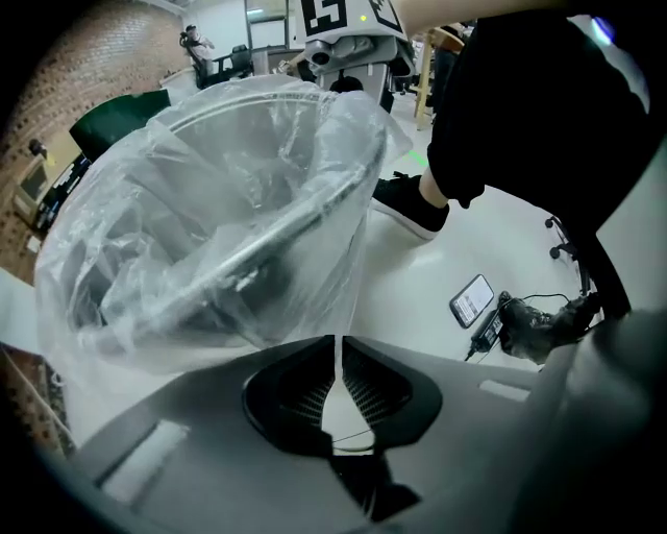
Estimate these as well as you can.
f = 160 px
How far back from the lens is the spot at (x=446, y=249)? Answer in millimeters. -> 410 millimeters
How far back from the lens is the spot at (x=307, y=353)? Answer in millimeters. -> 77 millimeters
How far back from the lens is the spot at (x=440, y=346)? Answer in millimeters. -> 293 millimeters
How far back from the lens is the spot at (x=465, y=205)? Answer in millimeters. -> 275 millimeters
